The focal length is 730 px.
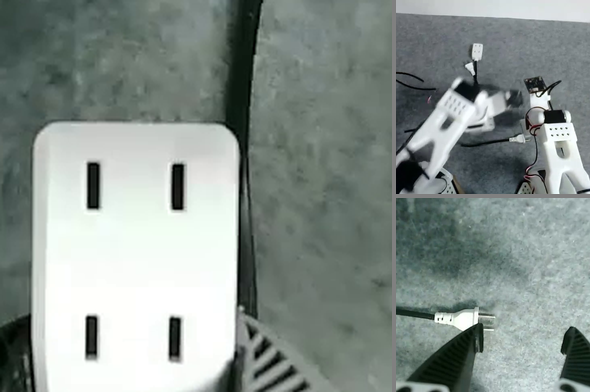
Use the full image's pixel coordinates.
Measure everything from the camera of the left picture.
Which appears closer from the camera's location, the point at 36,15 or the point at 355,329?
the point at 36,15

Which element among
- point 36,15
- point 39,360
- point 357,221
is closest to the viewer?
point 39,360

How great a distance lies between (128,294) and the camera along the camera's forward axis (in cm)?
11.7

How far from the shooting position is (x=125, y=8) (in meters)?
0.18

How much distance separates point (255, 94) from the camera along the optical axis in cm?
19.0

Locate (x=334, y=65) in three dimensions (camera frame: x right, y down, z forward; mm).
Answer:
(34, -32, 189)

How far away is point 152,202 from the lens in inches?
4.58

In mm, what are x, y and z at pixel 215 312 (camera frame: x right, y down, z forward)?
(3, 19, 117)

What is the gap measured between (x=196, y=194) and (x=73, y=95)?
0.08 meters

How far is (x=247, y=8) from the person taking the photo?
18.2cm

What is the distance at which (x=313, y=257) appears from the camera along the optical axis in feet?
0.67

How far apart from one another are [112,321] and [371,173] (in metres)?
0.10

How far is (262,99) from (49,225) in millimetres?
89

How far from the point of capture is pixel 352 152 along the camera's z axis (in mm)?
197

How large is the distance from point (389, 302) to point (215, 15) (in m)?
0.09

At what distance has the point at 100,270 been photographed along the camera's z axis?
0.12m

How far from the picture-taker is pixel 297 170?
197 mm

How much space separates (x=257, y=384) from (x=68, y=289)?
0.03m

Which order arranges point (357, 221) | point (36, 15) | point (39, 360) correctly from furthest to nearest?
point (357, 221), point (36, 15), point (39, 360)

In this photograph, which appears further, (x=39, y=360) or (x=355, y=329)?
(x=355, y=329)

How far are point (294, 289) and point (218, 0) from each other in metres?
0.08

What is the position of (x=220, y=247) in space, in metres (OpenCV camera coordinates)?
(0.004, 0.008, 0.116)

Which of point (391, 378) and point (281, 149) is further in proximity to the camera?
point (391, 378)
